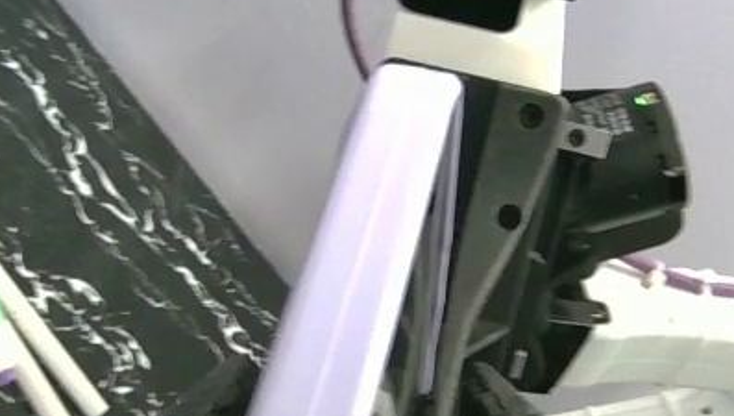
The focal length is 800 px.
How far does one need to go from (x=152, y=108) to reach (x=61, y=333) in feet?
0.91

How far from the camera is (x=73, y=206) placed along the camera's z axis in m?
0.55

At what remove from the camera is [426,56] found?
10.32 inches

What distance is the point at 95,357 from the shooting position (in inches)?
19.34

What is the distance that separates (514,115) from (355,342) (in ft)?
0.54

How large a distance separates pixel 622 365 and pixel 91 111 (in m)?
0.43

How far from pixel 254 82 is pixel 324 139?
0.260ft

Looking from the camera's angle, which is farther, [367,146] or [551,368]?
[551,368]

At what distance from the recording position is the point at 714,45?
0.65 metres

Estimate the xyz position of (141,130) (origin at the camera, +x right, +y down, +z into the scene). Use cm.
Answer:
(-18.6, -6.3, 66.7)

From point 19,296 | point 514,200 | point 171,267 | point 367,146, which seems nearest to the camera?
point 367,146

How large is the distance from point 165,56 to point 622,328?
0.48 metres

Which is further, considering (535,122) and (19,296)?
(19,296)

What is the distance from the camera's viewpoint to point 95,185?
0.58 meters

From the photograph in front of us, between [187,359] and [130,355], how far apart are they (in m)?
0.06

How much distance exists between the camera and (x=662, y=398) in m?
0.49

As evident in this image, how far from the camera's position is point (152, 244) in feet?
1.98

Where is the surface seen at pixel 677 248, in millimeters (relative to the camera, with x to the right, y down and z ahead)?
(285, 38, 730)

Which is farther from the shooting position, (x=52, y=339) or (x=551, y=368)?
(x=52, y=339)

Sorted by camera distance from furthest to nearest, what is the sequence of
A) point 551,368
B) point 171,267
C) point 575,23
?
point 575,23 → point 171,267 → point 551,368

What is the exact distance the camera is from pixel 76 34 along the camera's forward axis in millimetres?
655

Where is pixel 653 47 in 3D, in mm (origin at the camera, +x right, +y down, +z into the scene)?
(233, -129, 658)

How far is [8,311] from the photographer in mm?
442
